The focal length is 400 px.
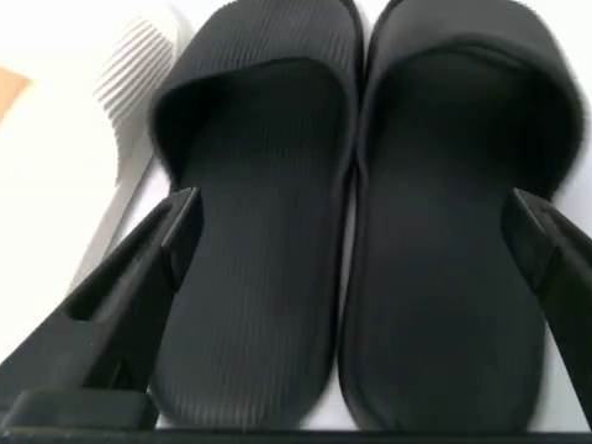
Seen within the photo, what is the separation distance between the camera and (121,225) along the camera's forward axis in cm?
23.9

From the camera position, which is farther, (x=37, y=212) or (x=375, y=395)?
(x=37, y=212)

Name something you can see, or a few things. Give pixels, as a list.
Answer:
- black slippers (255, 284)

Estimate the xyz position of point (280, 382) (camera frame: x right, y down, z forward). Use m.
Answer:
(-0.006, 0.070, 0.176)

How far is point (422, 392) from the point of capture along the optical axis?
0.571 feet

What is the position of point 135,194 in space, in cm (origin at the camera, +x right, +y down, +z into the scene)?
(-9.4, -1.6, 24.6)

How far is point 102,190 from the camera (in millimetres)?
244

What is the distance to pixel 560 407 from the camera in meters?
0.170

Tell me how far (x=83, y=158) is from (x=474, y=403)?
25.3 cm

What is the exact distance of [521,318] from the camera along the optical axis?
0.582 ft

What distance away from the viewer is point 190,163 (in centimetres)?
22.6

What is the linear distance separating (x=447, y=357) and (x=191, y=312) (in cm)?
11.8

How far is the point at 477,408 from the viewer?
0.551 feet

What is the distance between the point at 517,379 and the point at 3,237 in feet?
0.928

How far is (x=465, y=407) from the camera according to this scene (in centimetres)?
16.9

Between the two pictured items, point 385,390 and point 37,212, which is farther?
point 37,212

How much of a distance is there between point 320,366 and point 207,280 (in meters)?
0.066
